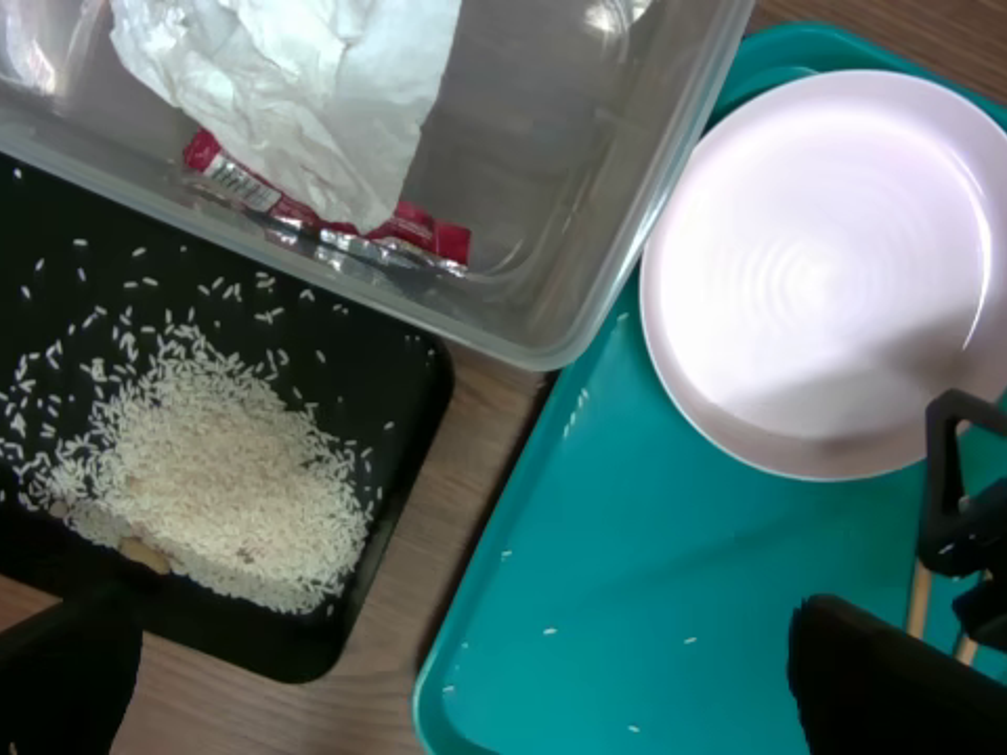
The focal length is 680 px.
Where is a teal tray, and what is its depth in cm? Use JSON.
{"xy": [655, 554], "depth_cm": 35.4}
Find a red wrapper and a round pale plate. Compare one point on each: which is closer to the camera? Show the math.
Red wrapper: at (412, 233), depth ≈ 28.8 cm
Round pale plate: at (850, 261), depth ≈ 32.6 cm
Depths: 28.8 < 32.6
Closer: red wrapper
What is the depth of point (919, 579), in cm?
35.2
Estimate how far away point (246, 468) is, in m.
0.347
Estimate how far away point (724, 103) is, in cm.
31.2
